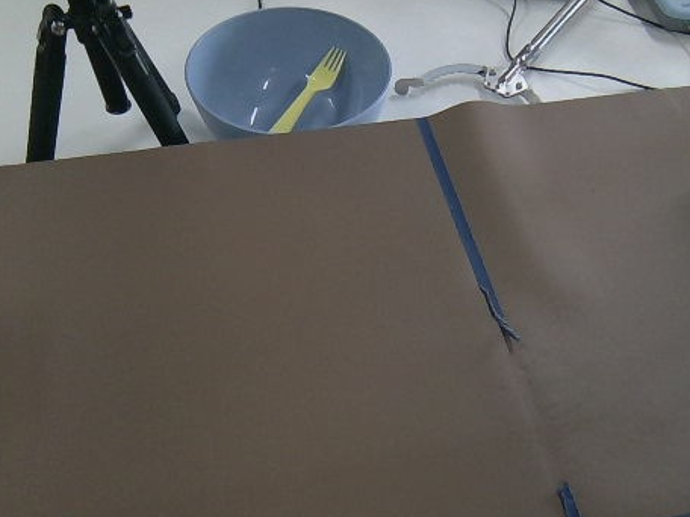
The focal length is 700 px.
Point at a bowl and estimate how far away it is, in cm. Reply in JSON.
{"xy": [247, 68], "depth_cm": 71.7}
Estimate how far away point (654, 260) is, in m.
0.55
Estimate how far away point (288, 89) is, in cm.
73.2
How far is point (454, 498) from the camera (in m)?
0.44
